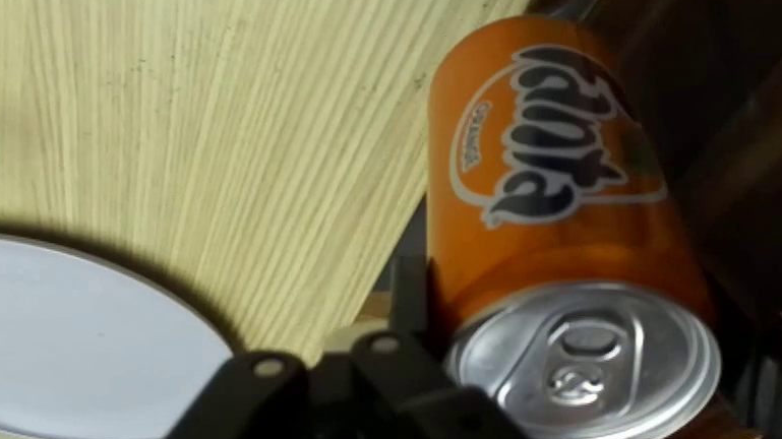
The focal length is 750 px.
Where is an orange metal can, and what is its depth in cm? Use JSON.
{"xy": [551, 209], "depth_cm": 14.6}
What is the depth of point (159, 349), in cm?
50.3
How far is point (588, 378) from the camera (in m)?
0.147
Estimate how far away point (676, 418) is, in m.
0.150
